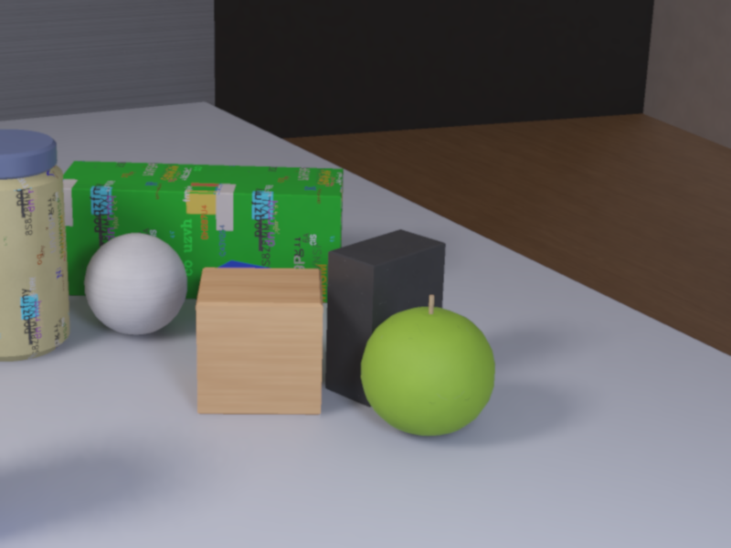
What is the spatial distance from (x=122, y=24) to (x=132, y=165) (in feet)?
1.67

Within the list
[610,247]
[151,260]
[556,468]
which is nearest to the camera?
[556,468]

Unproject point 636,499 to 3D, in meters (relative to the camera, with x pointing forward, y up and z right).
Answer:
(0.693, -0.113, 0.136)

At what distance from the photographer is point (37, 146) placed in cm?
80.7

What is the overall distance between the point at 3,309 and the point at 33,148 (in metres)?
0.10

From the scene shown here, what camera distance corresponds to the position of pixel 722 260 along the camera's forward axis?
3.10m

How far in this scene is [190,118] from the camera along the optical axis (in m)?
1.44

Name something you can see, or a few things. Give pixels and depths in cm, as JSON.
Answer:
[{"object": "ball", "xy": [135, 284], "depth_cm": 84.1}]

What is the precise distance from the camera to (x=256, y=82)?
3.94m

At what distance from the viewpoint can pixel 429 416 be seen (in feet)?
2.37

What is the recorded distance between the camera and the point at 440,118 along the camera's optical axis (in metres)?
4.21

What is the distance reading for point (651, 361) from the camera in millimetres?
861

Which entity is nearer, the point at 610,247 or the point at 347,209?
the point at 347,209

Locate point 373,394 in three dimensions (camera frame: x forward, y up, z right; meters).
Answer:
(0.735, -0.064, 0.004)

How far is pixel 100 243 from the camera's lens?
926 mm

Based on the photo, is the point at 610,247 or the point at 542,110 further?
the point at 542,110

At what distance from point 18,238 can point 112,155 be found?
19.48 inches

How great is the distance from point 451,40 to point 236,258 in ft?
10.82
